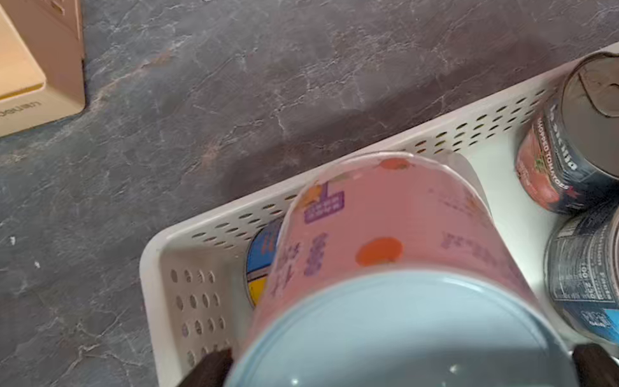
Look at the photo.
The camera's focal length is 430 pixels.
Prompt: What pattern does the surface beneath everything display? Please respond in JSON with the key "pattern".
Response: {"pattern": "marble-like veins"}

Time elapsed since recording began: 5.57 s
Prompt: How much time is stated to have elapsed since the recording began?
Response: 5.57 seconds

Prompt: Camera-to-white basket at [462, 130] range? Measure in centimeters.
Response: 27.3 cm.

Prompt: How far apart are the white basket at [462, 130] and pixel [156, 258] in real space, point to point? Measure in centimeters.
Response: 19.9 cm.

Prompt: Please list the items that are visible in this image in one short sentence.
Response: A pink-labelled container, a white basket, several cans and part of a beige object are visible on a grey surface.

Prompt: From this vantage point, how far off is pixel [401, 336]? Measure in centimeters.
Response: 8.0 cm.

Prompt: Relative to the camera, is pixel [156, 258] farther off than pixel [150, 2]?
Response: No.

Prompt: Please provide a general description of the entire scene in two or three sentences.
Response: A pink-labelled cylindrical container with a pale end is close to the camera, above a white perforated basket. Metal cans stand in the basket, including two at the right. The basket rests on a grey, veined surface, and part of a beige object appears at the upper left.

